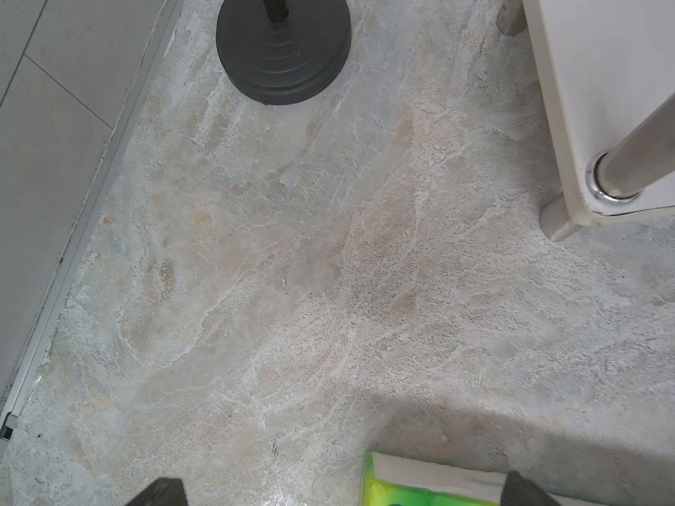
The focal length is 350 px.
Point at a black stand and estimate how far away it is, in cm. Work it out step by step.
Location: (284, 24)
Edge pixels: (216, 36), (350, 36)
Apparent span = 350 - 216 = 134 px
Actual span ≈ 10.9 cm
Distance from the camera = focal length * actual span / apparent span = 350 * 10.9 / 134 = 28.5 cm
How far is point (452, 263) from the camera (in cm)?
25.4
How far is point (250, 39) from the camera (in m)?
0.27
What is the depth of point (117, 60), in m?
0.32
